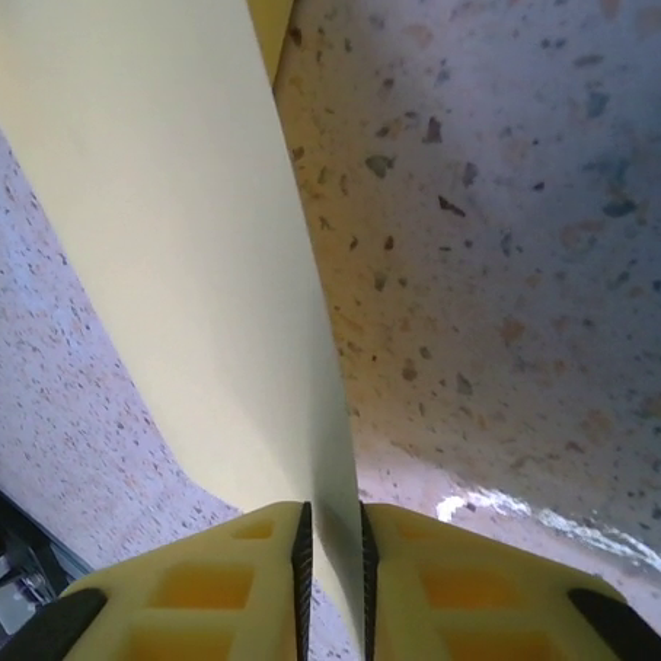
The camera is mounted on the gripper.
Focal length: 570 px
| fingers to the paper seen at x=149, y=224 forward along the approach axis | 4.4 cm |
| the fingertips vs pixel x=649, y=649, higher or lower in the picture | higher |
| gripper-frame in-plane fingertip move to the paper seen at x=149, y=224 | left by 3.7 cm; up by 3.8 cm |
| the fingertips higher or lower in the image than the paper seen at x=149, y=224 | lower |
